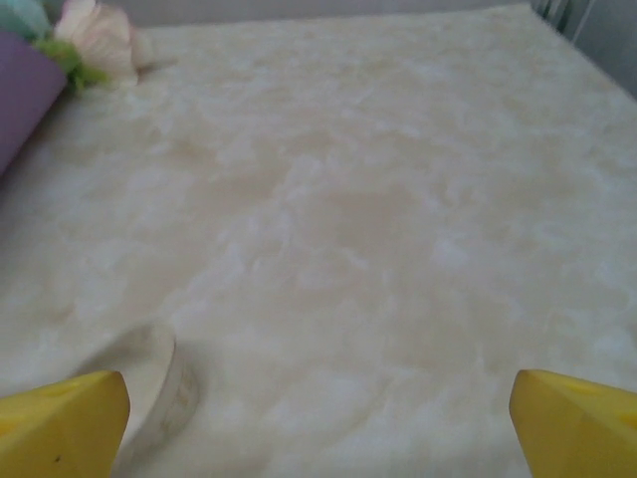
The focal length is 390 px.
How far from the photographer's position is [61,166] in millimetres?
260

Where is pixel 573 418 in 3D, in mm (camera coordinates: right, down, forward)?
(48, 33, 73)

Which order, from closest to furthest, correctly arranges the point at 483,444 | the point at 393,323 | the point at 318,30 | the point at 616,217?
the point at 483,444
the point at 393,323
the point at 616,217
the point at 318,30

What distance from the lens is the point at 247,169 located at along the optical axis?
254 millimetres

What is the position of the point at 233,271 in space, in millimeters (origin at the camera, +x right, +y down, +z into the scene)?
(-44, 14, 202)

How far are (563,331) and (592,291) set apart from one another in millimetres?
31

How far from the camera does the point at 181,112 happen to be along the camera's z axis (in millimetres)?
300

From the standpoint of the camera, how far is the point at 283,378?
0.17 m

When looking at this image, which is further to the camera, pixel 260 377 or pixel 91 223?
pixel 91 223

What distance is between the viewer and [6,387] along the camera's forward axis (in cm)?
16.4

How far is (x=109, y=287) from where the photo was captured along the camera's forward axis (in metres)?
0.20

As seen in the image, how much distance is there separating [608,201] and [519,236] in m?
0.07

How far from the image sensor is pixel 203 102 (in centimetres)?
30.9

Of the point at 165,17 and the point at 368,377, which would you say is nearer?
the point at 368,377

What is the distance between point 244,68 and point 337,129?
0.412 feet

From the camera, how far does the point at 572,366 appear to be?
16.6 centimetres

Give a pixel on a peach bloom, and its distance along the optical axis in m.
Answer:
(95, 35), 0.306 m

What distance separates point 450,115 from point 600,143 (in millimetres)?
102
